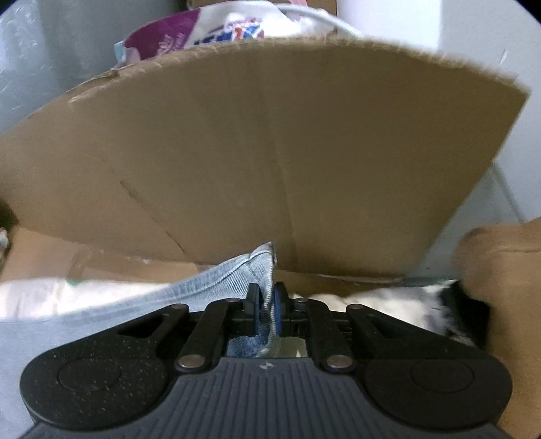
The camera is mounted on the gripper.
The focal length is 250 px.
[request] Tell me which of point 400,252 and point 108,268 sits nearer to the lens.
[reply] point 400,252
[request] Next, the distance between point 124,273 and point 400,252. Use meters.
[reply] 0.291
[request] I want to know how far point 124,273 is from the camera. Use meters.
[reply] 0.265
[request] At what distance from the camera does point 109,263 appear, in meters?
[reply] 0.280
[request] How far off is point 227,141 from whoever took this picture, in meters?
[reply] 0.131
